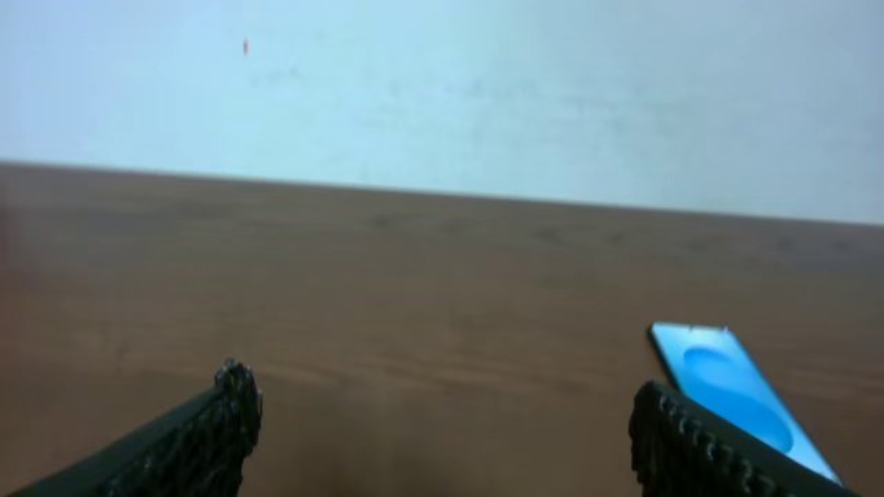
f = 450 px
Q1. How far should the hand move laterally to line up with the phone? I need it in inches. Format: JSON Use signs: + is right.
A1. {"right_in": 8.3}

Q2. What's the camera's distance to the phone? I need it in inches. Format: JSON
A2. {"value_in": 13.6}

